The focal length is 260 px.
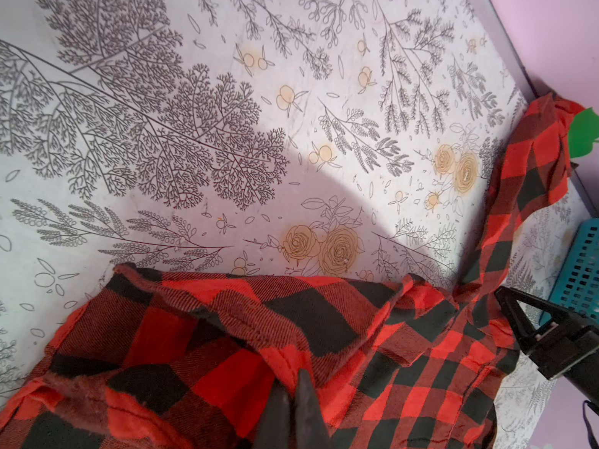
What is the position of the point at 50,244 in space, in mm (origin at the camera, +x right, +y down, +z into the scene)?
(-131, 10, 131)

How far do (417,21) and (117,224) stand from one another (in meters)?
0.255

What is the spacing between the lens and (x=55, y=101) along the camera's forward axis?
12.3cm

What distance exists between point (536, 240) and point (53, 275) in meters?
0.533

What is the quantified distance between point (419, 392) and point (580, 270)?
1.129ft

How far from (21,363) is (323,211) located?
201 millimetres

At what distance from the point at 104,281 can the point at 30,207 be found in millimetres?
48

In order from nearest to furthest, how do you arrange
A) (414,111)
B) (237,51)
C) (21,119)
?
(21,119) → (237,51) → (414,111)

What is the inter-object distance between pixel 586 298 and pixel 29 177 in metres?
0.653

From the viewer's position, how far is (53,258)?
132mm

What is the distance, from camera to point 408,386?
0.293 m

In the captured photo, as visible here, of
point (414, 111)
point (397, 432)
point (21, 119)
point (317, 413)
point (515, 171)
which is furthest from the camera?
point (397, 432)

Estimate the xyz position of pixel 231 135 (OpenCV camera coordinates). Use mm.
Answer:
(-43, -52, 162)

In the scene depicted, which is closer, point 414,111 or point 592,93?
point 414,111

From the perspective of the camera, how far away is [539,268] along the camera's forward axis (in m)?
0.398

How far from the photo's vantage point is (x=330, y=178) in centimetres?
20.1

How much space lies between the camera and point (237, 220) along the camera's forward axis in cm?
17.3

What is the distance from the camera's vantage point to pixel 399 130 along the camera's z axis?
223 millimetres

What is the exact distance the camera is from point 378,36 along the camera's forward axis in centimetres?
19.7

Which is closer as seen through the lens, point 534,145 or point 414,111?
point 414,111

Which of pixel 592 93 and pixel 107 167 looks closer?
pixel 107 167

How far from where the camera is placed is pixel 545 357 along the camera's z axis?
0.262 meters

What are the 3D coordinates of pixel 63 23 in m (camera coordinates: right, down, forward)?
(-0.109, -0.087, 0.120)
